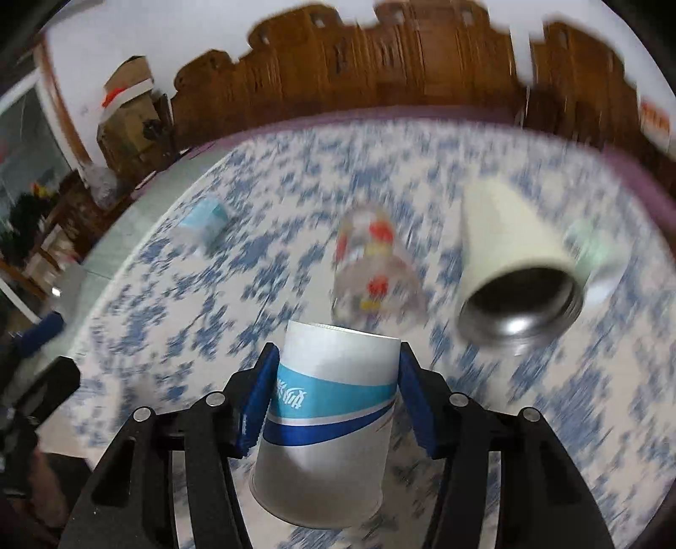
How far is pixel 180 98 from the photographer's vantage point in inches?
48.43

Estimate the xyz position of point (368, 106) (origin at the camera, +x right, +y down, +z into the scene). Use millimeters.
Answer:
(152, -840, 1013)

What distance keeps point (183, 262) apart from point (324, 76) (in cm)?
119.1

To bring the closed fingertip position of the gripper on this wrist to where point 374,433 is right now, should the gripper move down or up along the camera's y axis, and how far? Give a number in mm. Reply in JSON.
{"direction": "down", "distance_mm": 22}

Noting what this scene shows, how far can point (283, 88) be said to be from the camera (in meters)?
1.065

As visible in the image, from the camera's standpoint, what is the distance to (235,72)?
1050 mm

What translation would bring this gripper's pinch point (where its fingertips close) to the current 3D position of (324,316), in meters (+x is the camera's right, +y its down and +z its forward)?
(-0.011, -0.009, 0.092)

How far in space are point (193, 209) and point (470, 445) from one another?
37.1cm

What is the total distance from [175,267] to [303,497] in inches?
13.52

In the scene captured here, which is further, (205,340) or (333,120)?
(333,120)

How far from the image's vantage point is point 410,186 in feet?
1.057

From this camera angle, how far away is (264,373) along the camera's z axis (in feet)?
0.304

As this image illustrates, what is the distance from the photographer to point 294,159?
463 mm

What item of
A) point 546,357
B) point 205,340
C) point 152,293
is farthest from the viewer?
point 152,293

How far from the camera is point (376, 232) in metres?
0.187

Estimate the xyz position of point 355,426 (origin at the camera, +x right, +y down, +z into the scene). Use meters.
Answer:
(0.007, 0.052, 0.085)

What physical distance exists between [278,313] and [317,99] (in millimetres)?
1268

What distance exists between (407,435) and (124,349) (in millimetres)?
333

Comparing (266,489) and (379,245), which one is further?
(379,245)

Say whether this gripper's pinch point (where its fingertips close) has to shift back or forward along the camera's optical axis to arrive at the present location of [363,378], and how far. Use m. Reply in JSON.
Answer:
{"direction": "back", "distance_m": 0.040}

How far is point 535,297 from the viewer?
0.156 meters

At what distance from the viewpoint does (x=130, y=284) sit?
12.93 inches

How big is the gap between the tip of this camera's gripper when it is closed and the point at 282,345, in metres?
0.093

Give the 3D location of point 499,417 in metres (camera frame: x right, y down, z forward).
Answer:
(0.055, 0.045, 0.067)

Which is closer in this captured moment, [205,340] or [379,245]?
[379,245]

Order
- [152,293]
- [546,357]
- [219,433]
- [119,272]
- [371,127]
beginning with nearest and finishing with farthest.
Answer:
[219,433]
[546,357]
[152,293]
[119,272]
[371,127]

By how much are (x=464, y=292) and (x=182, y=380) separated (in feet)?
0.810
